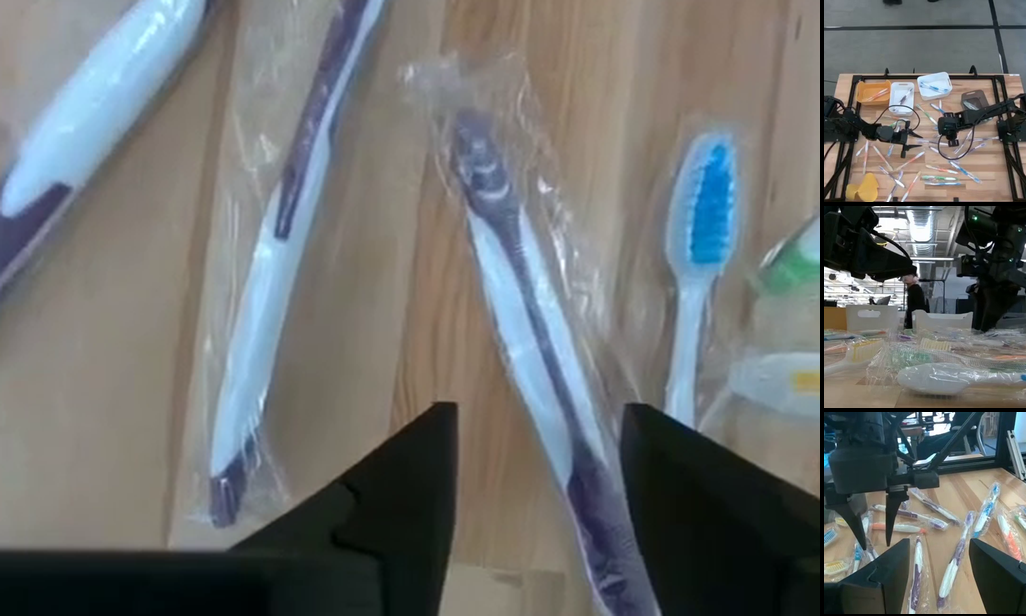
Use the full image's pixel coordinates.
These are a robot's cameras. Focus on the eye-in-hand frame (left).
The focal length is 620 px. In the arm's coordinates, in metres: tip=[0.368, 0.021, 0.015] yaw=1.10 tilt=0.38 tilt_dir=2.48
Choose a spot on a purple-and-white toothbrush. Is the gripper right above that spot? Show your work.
Purple-and-white toothbrush: pixel (529, 389)
Where the gripper would land: (520, 408)
Gap right in the picture ≈ 0.002 m
Gap up in the picture ≈ 0.004 m
Picture right, in the arm's axes = (cos(yaw), sin(yaw)) = (cos(1.10), sin(1.10)) = (0.454, 0.891)
Picture up, in the arm's axes = (-sin(yaw), cos(yaw)) = (-0.891, 0.454)
Move = gap right × picture right + gap up × picture up = 0.002 × (0.454, 0.891) + 0.004 × (-0.891, 0.454) = (-0.003, 0.004) m
Goal = tip + move = (0.368, 0.021) + (-0.003, 0.004) = (0.365, 0.025) m
Distance to move = √((-0.003)² + 0.004²) = 0.005 m
Lined up (within 0.02 m)? 0.005 < 0.02, so yes
